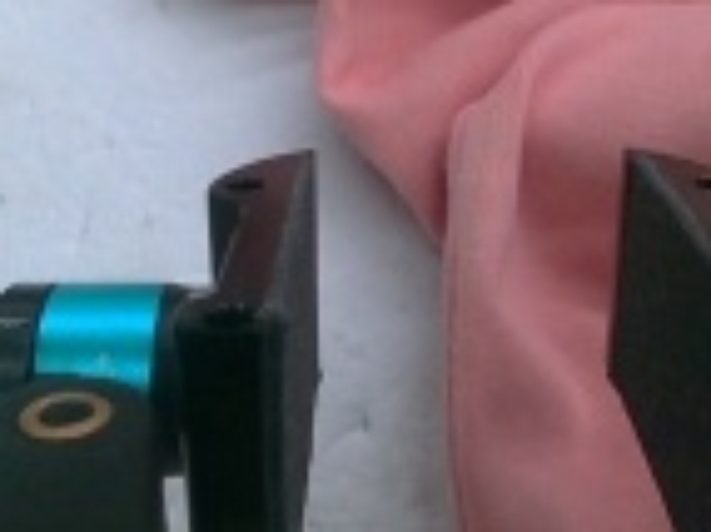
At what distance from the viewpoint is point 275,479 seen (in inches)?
3.09

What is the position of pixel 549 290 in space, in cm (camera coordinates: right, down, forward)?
(2.4, 0.3, 13.4)

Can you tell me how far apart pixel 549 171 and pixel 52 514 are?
0.090 meters

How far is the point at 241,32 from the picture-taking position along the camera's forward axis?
0.177 metres

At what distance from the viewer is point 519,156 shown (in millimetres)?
136

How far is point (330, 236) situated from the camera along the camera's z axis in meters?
0.152

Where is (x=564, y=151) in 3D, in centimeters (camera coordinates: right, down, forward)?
(2.7, -1.5, 13.8)

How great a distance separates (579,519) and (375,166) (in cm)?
6.0

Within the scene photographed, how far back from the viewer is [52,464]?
68 mm

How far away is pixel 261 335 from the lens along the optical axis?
75mm

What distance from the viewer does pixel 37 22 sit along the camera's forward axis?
178 millimetres

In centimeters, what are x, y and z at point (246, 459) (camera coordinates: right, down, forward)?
(-0.8, 1.4, 7.8)

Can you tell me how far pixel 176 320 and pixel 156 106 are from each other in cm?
9.7

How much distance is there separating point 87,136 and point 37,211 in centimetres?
1.5

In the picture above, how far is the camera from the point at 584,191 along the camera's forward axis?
13.7cm

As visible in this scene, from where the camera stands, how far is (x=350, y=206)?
15.6 centimetres
